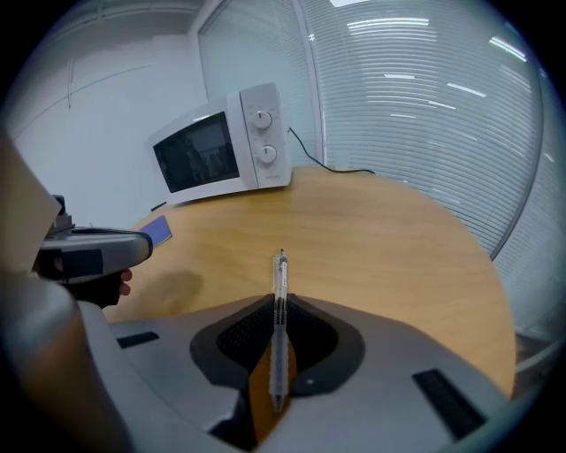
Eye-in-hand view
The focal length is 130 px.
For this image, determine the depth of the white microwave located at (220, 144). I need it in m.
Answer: About 0.279 m from the camera.
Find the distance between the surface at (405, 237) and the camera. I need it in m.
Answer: Around 0.149 m.
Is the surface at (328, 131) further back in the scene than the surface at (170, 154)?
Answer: Yes.
